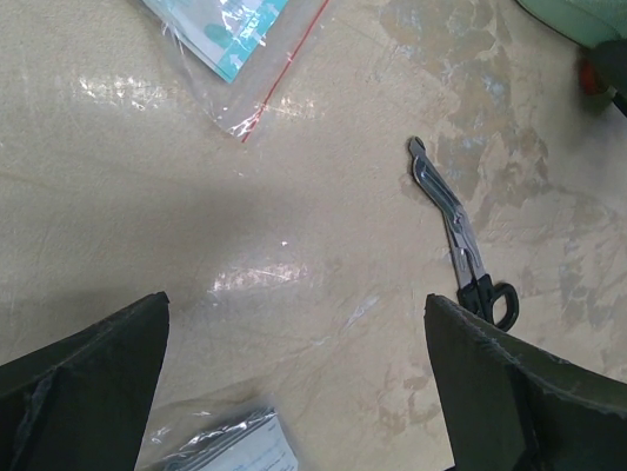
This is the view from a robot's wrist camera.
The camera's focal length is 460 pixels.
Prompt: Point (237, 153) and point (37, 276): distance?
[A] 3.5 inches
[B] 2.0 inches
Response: A

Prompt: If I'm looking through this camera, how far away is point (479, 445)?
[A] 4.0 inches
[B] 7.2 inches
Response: A

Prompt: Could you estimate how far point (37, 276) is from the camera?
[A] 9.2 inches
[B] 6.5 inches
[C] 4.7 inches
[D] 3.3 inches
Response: B

